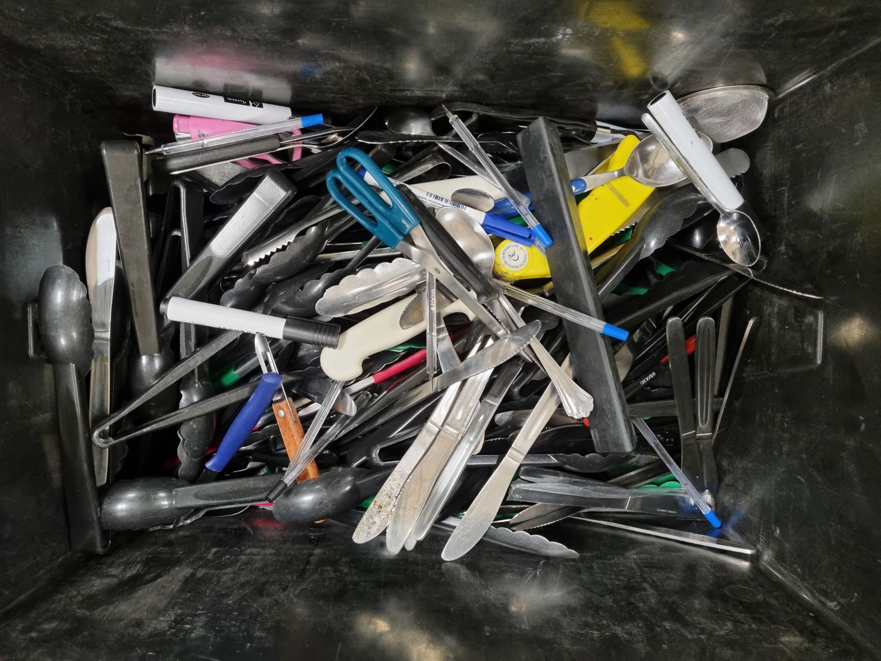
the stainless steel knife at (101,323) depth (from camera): 0.552 m
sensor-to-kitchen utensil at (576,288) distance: 0.530 m
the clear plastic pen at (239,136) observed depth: 0.559 m
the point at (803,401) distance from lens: 0.535 m
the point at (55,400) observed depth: 0.528 m
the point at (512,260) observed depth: 0.554 m
